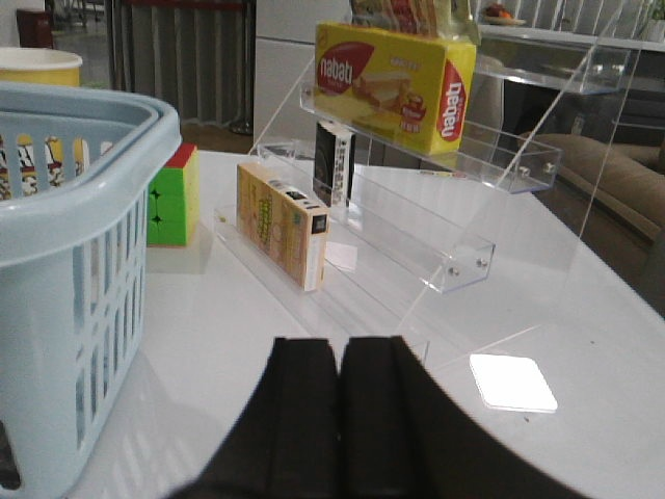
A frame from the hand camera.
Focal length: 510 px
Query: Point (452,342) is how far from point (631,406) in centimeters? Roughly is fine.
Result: 14 cm
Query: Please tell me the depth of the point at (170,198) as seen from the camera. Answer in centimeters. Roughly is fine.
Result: 54 cm
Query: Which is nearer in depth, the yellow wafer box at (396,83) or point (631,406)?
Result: point (631,406)
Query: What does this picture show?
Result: It shows a gripper's view of a white table with a clear tiered display stand holding boxes and a light blue plastic basket beside it.
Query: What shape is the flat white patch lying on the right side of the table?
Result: Roughly square
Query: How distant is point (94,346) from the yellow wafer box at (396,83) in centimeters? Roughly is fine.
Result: 33 cm
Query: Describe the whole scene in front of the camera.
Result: A white table holds a tiered clear plastic stand with several packaged products on its shelves, including a yellow and red box at the top. A light blue plastic basket stands on the left, with a green and red object behind it. Dark gripper fingers reach in from the bottom edge, and a small white square lies on the table to the right.
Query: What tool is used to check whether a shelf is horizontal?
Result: A spirit level
